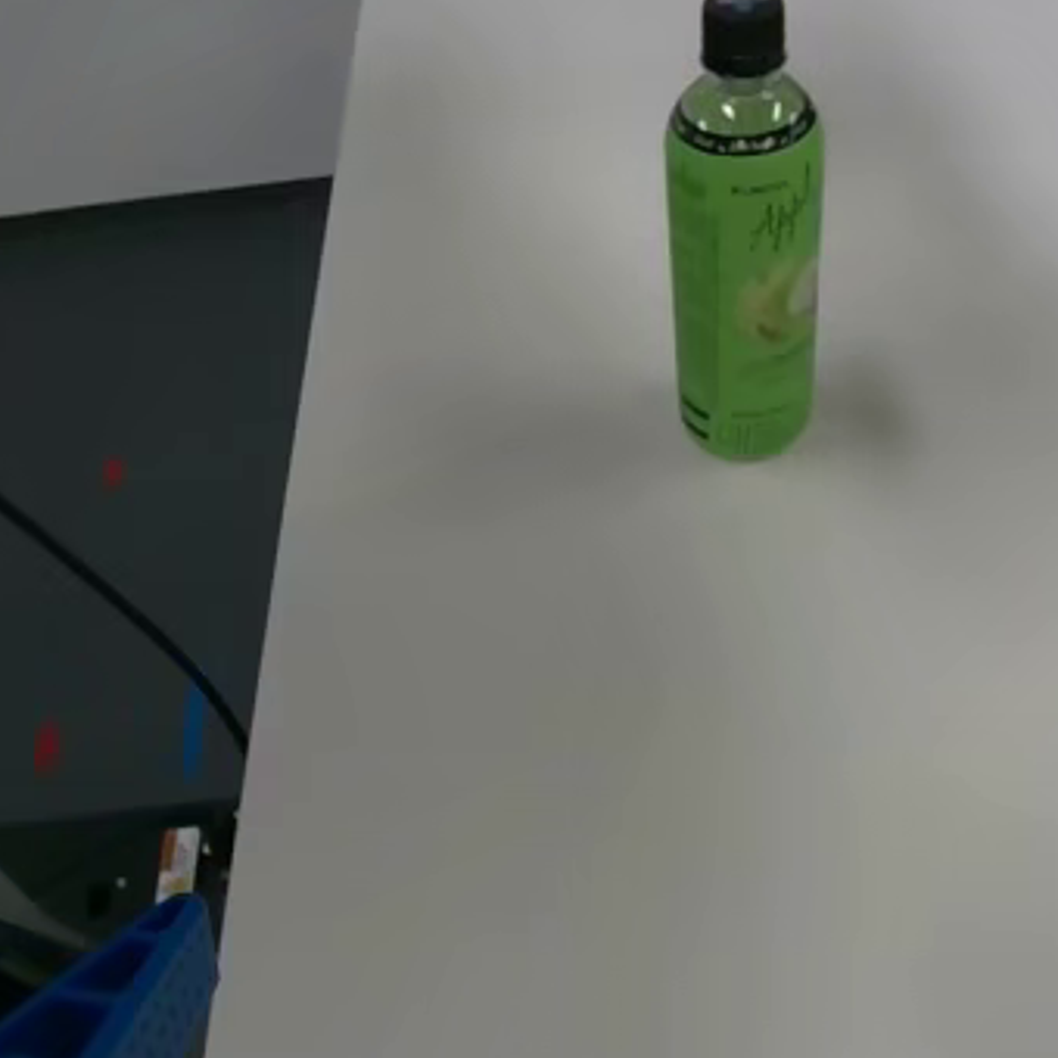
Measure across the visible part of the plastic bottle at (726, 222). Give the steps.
True size: about 6.0 cm
Edge pixels: (667, 222), (823, 222)
Size in pixels = 823 - 667 = 156 px
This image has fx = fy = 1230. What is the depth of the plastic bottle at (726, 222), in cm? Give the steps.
Depth = focal length * true size / size in pixels = 1230 * 6.0 / 156 = 47.3 cm
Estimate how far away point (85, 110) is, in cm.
187.6
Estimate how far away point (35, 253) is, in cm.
196.2
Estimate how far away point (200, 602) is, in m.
1.526
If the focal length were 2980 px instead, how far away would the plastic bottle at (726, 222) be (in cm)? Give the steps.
Depth = focal length * true size / size in pixels = 2980 * 6.0 / 156 = 114.6 cm
